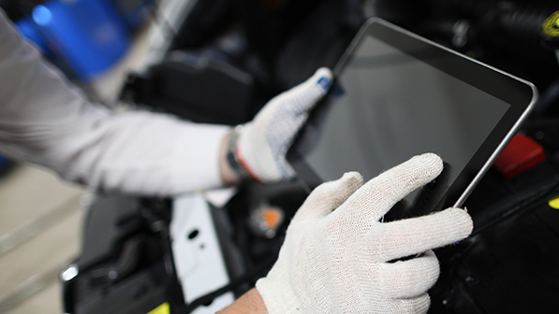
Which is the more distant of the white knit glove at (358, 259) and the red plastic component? The red plastic component.
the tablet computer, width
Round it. 8in.
